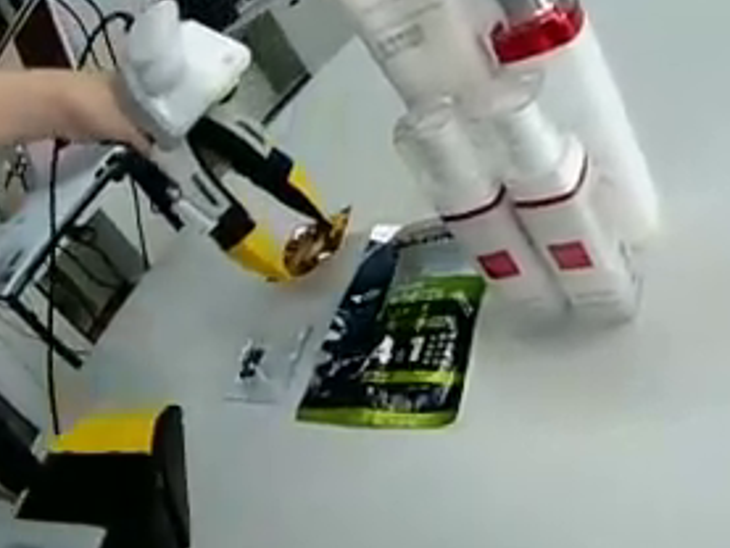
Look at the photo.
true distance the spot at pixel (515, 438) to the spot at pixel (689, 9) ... 15.3 in
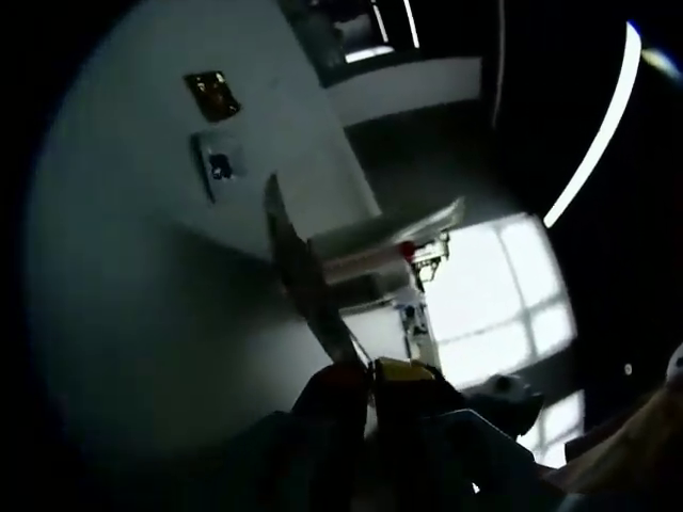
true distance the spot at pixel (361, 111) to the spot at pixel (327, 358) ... 114.1 in
